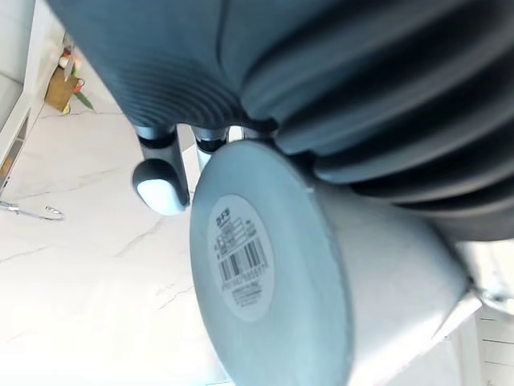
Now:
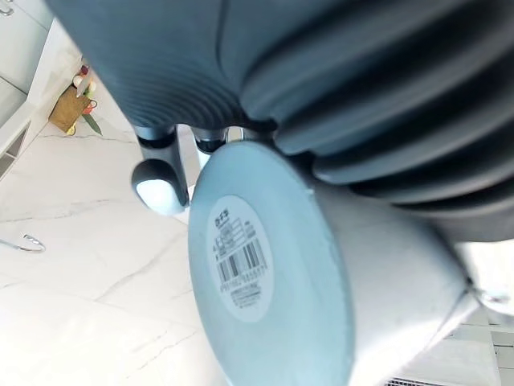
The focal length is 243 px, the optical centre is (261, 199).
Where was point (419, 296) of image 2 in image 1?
moved
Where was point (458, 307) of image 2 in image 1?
on the gripper
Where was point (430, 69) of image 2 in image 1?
on the gripper
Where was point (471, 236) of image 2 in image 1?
on the gripper
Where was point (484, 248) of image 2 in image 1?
on the gripper
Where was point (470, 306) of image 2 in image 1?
on the gripper
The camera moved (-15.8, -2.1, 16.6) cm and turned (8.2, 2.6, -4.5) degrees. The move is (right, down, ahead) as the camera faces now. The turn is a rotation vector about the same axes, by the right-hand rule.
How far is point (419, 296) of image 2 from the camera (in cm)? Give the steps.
Same point in image 1: it moved, so can't triangulate
Estimated depth ≈ 6.4 cm
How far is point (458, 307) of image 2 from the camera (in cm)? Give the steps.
Same point in image 1: it moves with the camera, so can't triangulate
Estimated depth ≈ 7.1 cm
